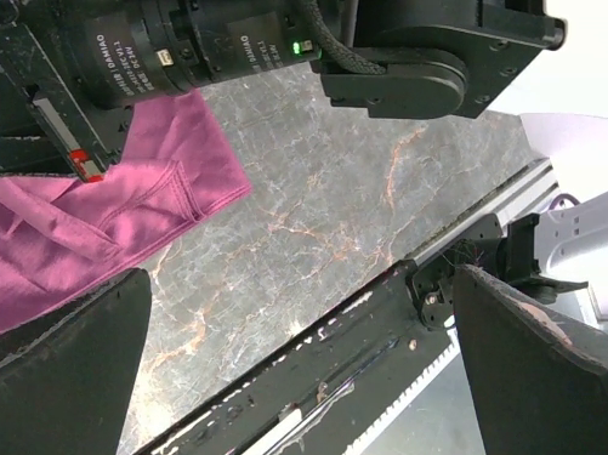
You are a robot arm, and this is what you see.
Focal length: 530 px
Question: Estimate the straight-line distance from the gripper tips to the cloth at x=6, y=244. Answer in a sentence.
Answer: Measured from the fingertips, the cloth is 271mm away.

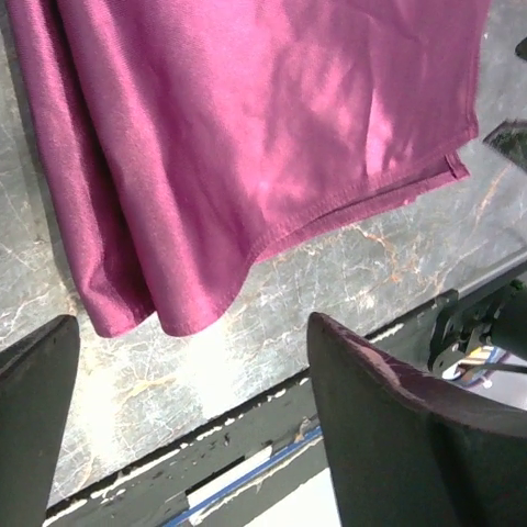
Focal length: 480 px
Question: Estimate the straight-line distance from the gripper tips to the cloth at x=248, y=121. Answer in a sentence.
Answer: Measured from the fingertips, the cloth is 101mm away.

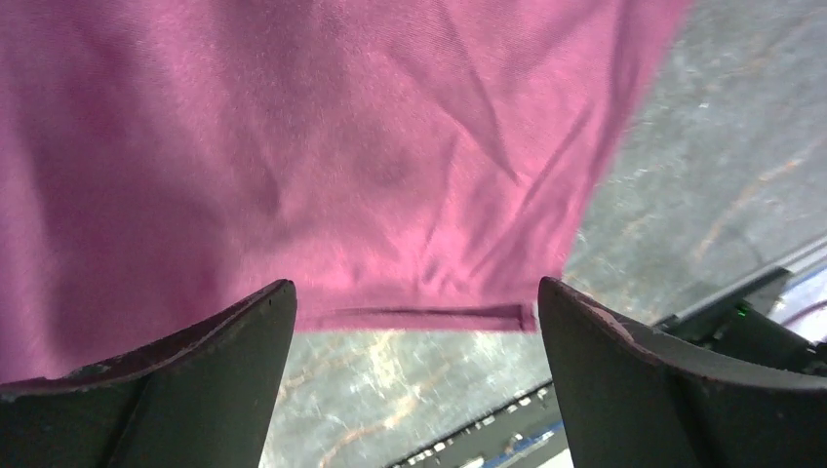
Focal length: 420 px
Question: Estimate the straight-line distance from the gripper tips to the cloth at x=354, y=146. Answer in a sentence.
Answer: Measured from the fingertips, the cloth is 59mm away.

